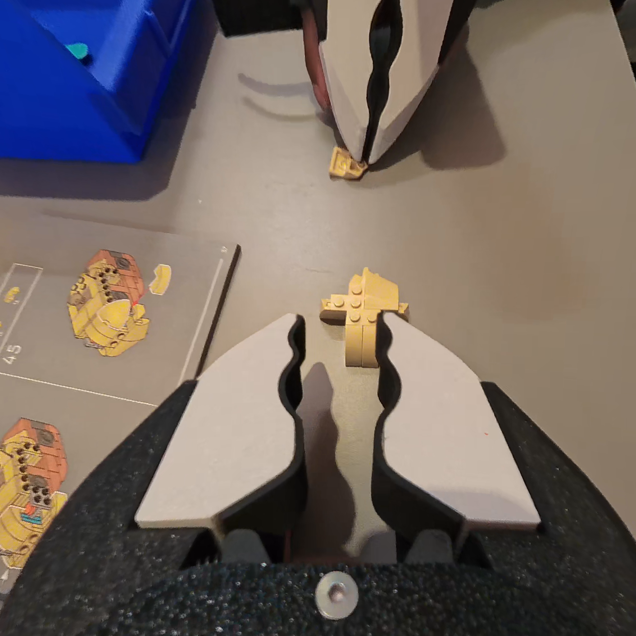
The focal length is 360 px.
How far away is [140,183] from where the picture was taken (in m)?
0.236

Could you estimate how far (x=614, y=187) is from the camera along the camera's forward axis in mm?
198

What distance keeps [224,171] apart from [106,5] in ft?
0.627

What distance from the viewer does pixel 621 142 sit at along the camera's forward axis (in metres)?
0.210

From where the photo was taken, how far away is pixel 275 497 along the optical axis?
0.066m

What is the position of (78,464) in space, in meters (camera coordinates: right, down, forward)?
(-0.109, 0.068, 0.169)

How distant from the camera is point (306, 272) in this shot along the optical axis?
20.0 centimetres

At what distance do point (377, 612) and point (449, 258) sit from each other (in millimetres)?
176

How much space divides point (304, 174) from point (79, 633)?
220mm

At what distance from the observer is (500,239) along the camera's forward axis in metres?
0.194

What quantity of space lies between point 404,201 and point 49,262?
202 millimetres

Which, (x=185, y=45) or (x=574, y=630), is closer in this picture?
(x=574, y=630)

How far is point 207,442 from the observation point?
0.075 m

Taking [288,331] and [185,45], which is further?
[185,45]

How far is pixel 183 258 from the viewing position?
0.208 m

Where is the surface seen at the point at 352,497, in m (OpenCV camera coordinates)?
(0.015, 0.079, 0.152)

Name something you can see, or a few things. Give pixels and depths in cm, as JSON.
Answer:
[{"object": "grey table", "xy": [518, 196], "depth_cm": 20.3}, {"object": "open instruction booklet", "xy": [74, 360], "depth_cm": 19.1}, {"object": "blue bin", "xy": [50, 56], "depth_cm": 17.5}, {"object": "tan lego assembly", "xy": [366, 313], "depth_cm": 16.7}]
